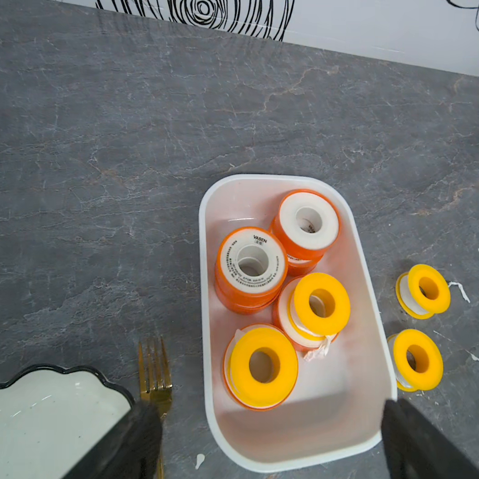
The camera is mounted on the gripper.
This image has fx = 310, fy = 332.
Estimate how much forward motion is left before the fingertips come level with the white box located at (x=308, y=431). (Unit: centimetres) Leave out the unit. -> 11.8
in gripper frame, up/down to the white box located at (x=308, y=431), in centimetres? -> down by 19.3
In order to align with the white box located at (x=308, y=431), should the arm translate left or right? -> right
